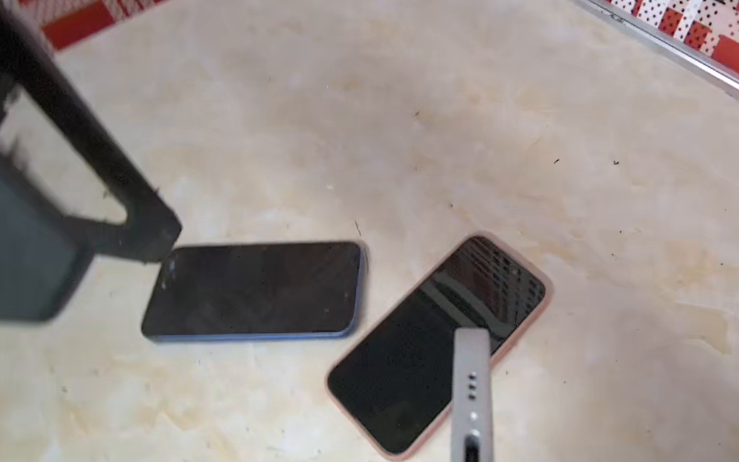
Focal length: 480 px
depth of pixel (501, 88) = 43.4 cm.
pixel (210, 213) observed depth = 40.8 cm.
closer one (pixel (194, 201), pixel (221, 394)) = Pixel (221, 394).
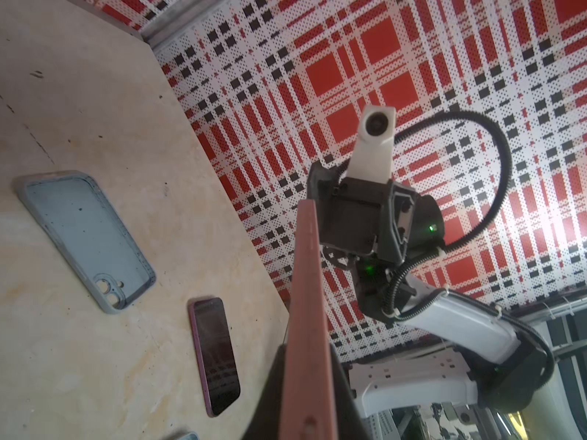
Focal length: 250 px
depth of pixel (73, 98) = 33.7 cm.
pixel (317, 109) observed depth = 60.6 cm.
closer one (pixel (91, 337), pixel (52, 76)) = Pixel (91, 337).
